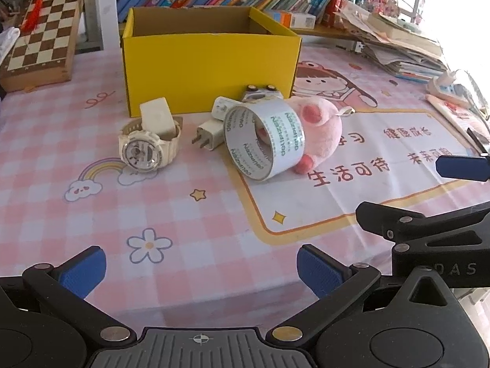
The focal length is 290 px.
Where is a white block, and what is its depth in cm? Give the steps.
Position in the image: (157, 118)
Edge pixels: (141, 119), (172, 116)
Size in the image = √((172 − 141)² + (119 − 116)²) = 31 px
True size ≈ 3.3 cm
Distance from the camera = focal length × true size ÷ size in the image = 290 × 3.3 ÷ 31 = 30.9 cm
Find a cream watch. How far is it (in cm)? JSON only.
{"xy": [144, 145], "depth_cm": 30.0}
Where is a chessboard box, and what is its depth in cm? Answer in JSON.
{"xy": [44, 39], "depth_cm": 47.6}
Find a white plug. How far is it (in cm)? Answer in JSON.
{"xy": [210, 136], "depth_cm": 34.1}
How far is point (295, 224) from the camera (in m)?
0.277
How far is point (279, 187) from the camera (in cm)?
31.4
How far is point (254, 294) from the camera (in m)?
0.227
